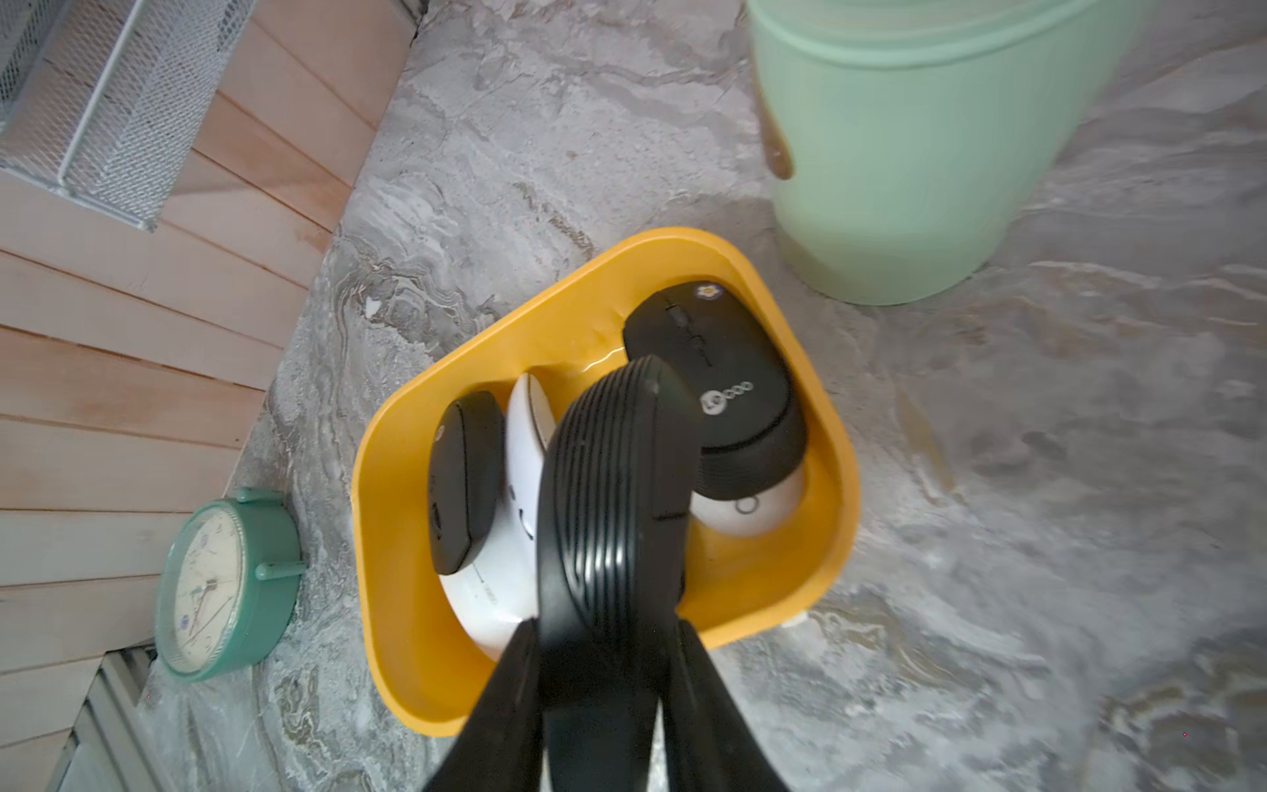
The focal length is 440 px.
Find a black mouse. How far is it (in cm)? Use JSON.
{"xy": [468, 447], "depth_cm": 24.9}
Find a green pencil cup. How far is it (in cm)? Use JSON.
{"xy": [926, 103], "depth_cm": 11.9}
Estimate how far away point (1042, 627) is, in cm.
17.5
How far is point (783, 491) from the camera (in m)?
0.20
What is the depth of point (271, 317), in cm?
48.4
